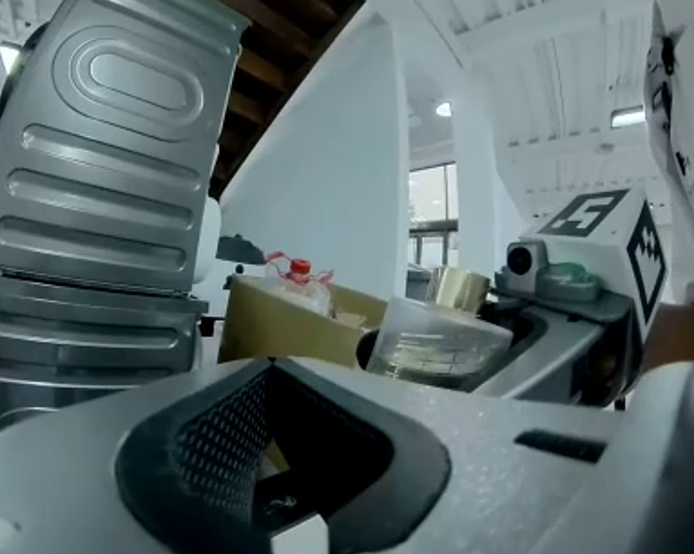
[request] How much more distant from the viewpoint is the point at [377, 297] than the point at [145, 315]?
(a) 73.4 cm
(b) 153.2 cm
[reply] a
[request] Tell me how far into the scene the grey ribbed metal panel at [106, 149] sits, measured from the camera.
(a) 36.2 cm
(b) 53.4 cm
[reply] a
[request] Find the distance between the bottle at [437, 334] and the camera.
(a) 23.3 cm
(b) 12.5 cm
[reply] b
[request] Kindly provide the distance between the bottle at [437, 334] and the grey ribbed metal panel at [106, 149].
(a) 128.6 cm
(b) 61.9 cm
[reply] b
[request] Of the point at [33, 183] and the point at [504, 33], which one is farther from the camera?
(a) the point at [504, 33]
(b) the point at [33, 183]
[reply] a
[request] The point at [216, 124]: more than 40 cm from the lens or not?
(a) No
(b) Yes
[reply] b
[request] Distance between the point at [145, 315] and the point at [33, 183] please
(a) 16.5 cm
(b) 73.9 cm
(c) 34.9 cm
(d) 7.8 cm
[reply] c
